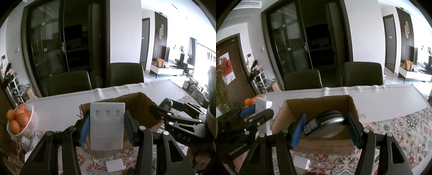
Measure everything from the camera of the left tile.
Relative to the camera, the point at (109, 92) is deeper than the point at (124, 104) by 43.8 cm.
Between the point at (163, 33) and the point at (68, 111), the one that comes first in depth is the point at (68, 111).
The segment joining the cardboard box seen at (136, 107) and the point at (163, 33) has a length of 304.6 cm.
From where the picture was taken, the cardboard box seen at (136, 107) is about 32.3 cm away.
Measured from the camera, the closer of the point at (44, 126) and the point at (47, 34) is the point at (44, 126).
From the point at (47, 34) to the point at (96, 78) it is 131.6 cm.
